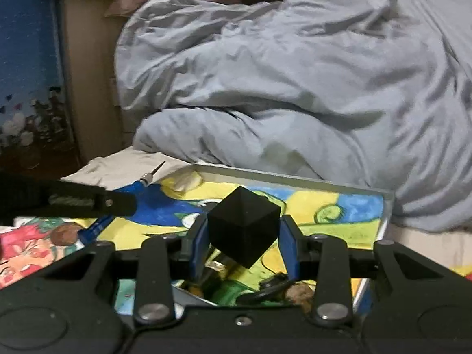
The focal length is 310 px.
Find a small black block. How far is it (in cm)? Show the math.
Position in the image: (244, 224)
Edge pixels: (223, 253), (263, 196)
Size in pixels = sqrt((263 - 223)**2 + (253 - 196)**2) = 70 px
True size ~ 3.3 cm
Distance from the camera = focal length * true size / size in pixels = 310 * 3.3 / 70 = 14.6 cm
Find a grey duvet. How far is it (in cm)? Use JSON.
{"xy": [433, 99], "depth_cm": 38.0}
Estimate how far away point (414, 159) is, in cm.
33.9
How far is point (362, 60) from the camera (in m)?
0.45
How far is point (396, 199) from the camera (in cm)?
35.5
